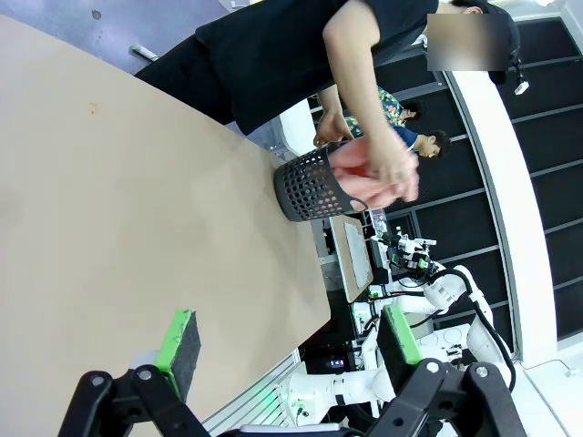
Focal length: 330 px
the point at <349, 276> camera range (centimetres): 212.1
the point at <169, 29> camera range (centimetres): 218.0
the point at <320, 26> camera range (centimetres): 66.9
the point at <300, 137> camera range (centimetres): 146.2
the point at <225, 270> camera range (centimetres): 64.1
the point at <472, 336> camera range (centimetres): 88.1
